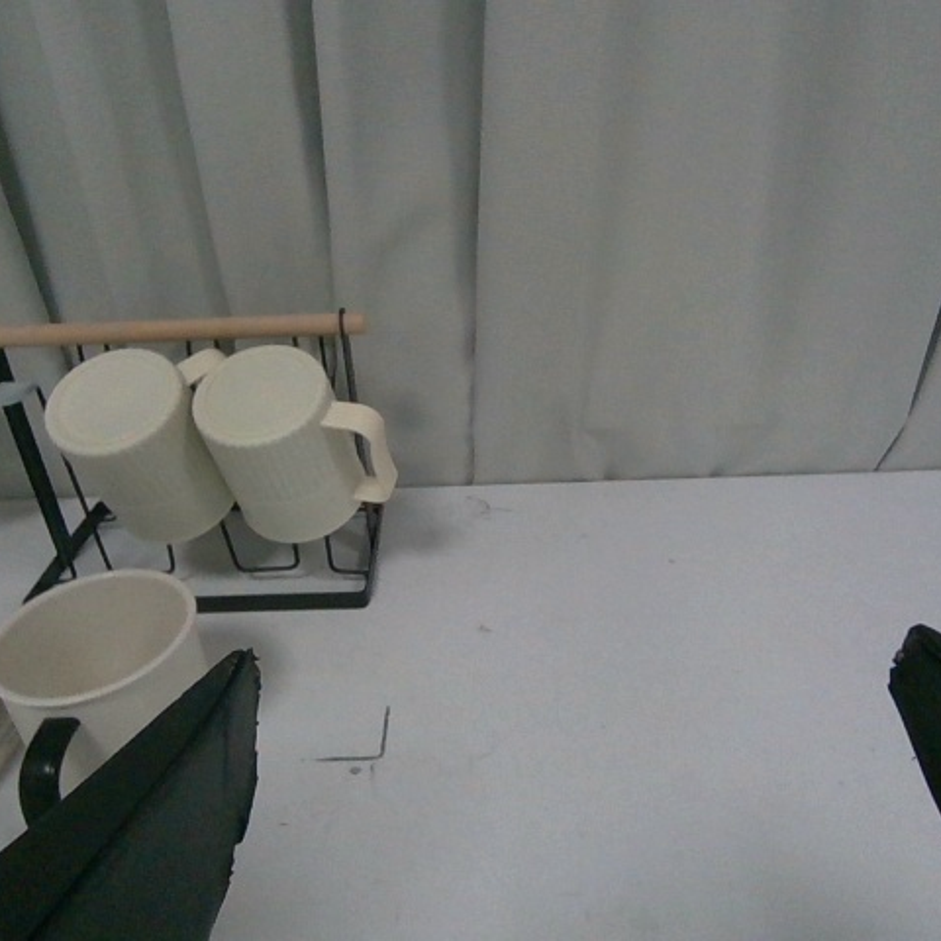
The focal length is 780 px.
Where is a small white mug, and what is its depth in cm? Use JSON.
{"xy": [116, 412], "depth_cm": 41.6}
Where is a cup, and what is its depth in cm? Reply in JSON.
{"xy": [102, 647], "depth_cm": 41.4}
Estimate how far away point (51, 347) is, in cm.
50.8
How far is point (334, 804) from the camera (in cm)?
38.1
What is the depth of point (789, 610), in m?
0.50
